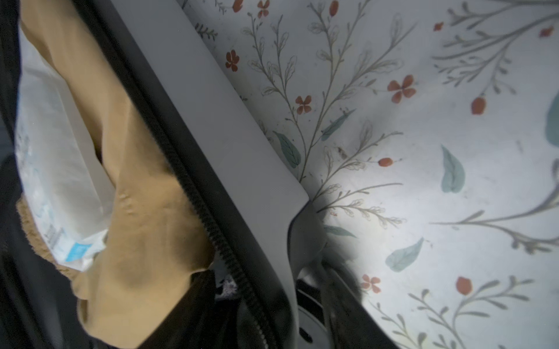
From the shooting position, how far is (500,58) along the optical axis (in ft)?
0.307

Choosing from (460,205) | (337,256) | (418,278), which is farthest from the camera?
(337,256)

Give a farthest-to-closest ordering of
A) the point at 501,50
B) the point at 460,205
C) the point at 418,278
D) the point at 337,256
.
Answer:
1. the point at 337,256
2. the point at 418,278
3. the point at 460,205
4. the point at 501,50

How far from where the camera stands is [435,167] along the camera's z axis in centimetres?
11.6

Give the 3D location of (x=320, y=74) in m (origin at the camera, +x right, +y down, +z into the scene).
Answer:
(0.036, -0.064, 0.139)

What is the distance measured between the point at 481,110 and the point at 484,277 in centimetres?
9.0

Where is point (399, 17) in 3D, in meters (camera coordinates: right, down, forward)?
(0.073, -0.080, 0.110)

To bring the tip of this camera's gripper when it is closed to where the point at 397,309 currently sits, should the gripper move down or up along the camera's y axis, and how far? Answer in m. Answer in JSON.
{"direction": "down", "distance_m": 0.048}

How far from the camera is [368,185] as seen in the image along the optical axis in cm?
13.8

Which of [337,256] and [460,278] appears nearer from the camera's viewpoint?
[460,278]

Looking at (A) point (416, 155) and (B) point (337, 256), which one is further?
(B) point (337, 256)

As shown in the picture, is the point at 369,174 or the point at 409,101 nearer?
the point at 409,101

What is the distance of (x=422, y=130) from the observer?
0.115 m

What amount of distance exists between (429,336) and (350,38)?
199 mm

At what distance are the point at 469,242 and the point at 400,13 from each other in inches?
5.12

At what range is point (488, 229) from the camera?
109 mm

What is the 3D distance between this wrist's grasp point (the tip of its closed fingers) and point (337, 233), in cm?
8.6

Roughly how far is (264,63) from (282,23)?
29 mm

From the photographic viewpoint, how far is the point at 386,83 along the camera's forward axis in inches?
4.70

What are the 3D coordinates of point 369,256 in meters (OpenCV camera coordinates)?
(0.076, 0.062, 0.149)

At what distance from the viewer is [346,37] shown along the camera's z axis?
12.5cm

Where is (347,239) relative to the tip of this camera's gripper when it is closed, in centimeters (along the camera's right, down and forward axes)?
(6.3, 0.1, 6.1)

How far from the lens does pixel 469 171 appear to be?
10.8cm

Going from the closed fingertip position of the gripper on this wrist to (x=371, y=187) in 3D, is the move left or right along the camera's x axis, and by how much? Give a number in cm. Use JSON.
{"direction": "right", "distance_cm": 7.2}

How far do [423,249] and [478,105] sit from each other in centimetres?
8.6

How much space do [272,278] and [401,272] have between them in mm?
117

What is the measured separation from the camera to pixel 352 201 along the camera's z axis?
146 millimetres
